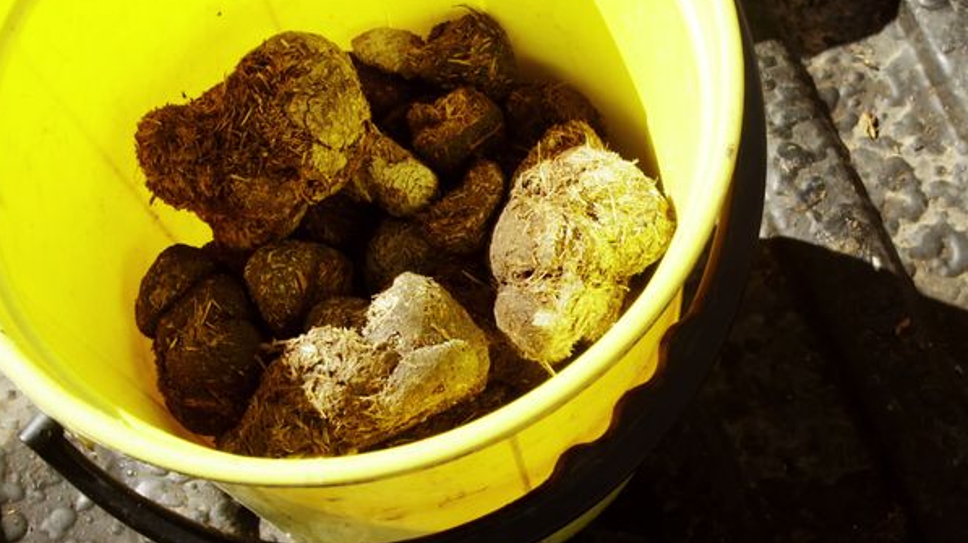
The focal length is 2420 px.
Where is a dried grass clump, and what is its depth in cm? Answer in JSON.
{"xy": [367, 376], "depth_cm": 82.3}
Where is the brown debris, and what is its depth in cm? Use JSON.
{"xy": [258, 141], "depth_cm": 86.6}
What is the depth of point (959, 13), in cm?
102.8
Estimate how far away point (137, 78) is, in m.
0.91
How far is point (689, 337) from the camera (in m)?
0.82
